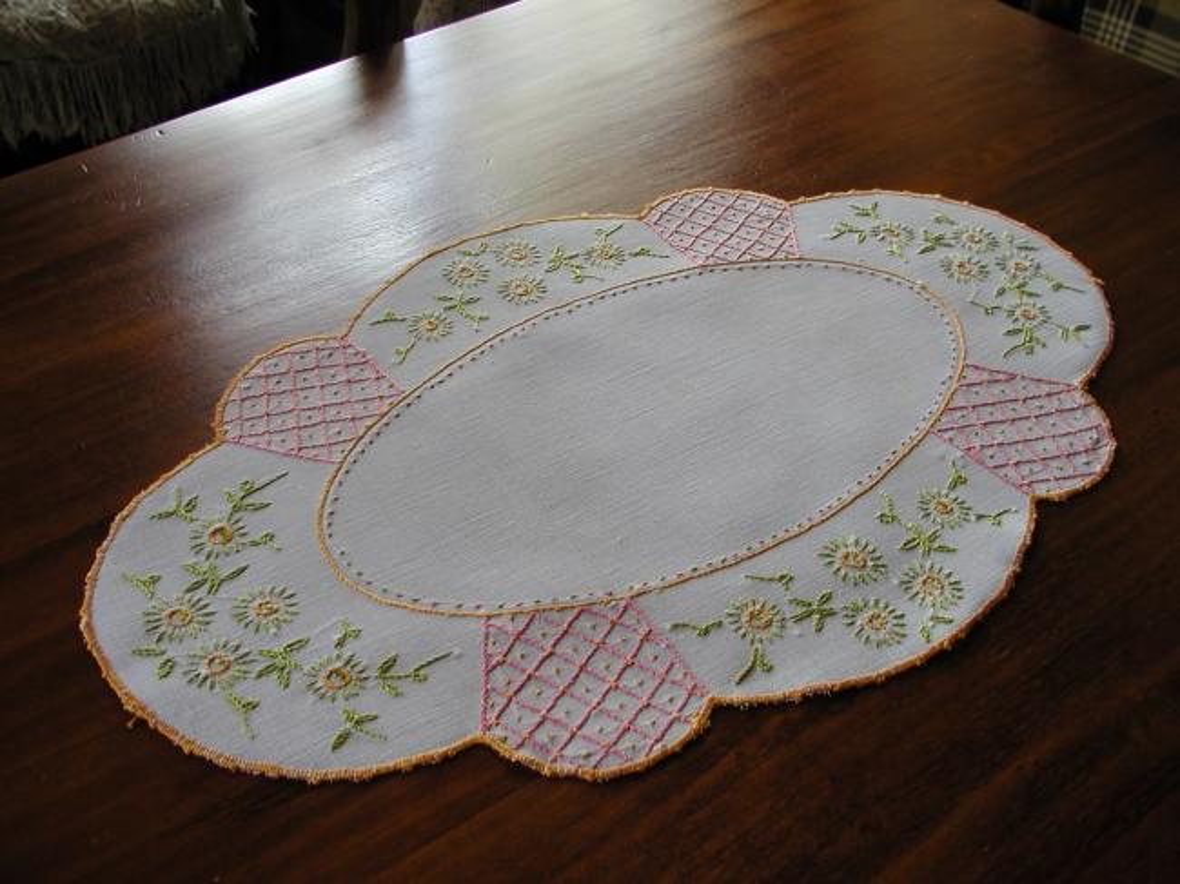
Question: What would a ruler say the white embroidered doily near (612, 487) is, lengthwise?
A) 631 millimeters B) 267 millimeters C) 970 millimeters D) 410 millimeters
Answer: D)

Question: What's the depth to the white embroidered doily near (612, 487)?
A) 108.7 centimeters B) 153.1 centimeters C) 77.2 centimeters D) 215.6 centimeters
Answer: C)

